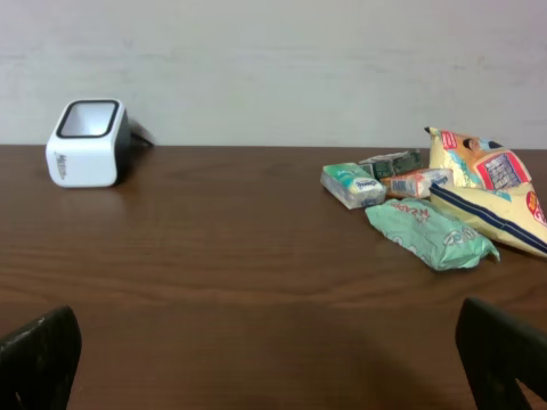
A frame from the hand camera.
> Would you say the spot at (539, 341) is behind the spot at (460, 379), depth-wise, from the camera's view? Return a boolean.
False
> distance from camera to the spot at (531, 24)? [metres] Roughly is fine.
0.53 metres
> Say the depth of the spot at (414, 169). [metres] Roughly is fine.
0.49 metres
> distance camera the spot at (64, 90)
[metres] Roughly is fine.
0.57 metres
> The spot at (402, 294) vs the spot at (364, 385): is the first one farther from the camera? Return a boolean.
True
